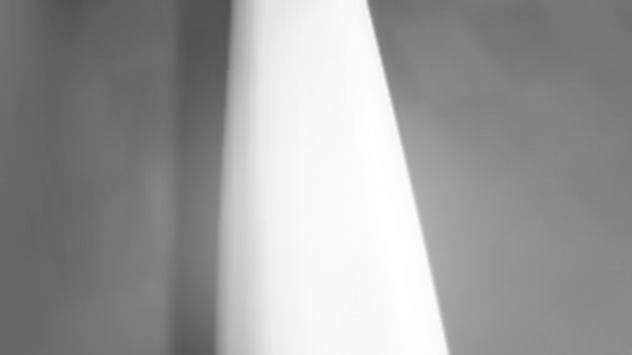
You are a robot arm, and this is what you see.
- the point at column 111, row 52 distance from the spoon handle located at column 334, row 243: 3.3 centimetres
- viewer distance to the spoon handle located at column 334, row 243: 7.0 centimetres
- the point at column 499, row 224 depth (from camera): 8.8 centimetres
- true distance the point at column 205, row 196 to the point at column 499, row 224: 3.3 centimetres
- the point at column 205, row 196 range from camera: 7.6 centimetres
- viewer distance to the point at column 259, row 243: 6.8 centimetres
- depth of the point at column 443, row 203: 8.7 centimetres
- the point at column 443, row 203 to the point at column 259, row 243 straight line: 2.6 centimetres
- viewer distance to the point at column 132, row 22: 8.5 centimetres
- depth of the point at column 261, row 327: 6.4 centimetres
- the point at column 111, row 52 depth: 8.2 centimetres
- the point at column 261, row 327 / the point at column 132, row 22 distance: 4.0 centimetres
